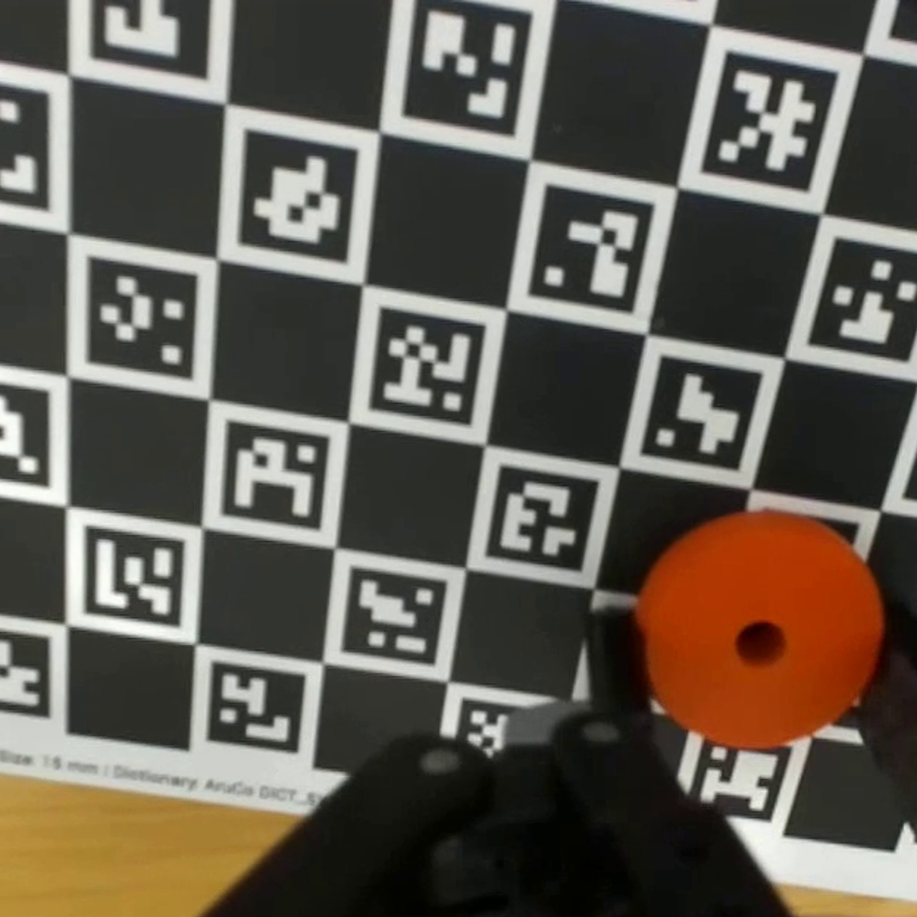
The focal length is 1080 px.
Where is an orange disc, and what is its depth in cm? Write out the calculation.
Pixel: (763, 604)
Edge pixels: (740, 515), (785, 741)
Size in pixels = √((785 - 740)² + (741 - 515)²) = 230 px
True size ≈ 3.5 cm
Distance from the camera = focal length · true size / size in pixels = 1080 · 3.5 / 230 = 16.4 cm
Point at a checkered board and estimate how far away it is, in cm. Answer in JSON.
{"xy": [221, 340], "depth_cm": 15.1}
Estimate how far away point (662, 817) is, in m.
0.102
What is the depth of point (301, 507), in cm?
16.1
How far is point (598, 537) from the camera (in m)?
0.163
